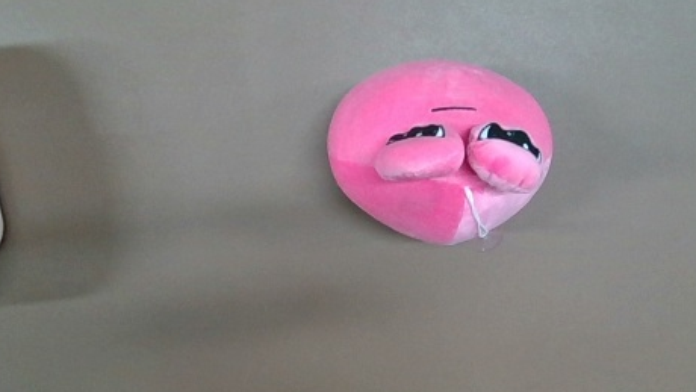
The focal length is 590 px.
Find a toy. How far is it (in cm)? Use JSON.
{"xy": [439, 147], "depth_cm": 39.1}
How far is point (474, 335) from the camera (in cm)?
61.3
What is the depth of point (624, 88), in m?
0.55
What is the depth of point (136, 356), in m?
0.63
